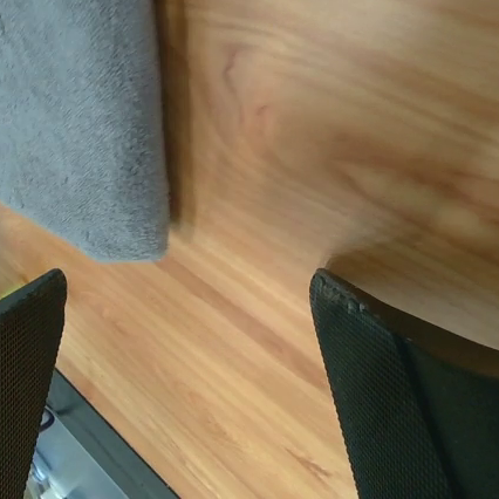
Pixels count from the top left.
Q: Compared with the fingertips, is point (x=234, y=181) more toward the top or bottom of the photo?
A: Top
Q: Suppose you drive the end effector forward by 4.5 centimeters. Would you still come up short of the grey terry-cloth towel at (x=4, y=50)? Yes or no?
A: Yes
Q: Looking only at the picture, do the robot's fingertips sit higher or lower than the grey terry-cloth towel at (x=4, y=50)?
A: Lower
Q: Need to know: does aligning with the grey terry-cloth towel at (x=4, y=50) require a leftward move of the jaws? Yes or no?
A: Yes
